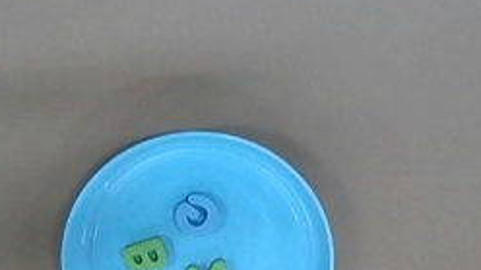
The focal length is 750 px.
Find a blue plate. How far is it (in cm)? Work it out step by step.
Pixel: (198, 245)
Edge pixels: (63, 260), (332, 260)
Size in the image = 332 - 63 = 269 px
Real size ≈ 19.6 cm
Depth = focal length × real size / size in the image = 750 × 19.6 / 269 = 54.6 cm
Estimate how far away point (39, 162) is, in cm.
55.2
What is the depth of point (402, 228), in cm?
56.7
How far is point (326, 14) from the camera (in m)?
0.531
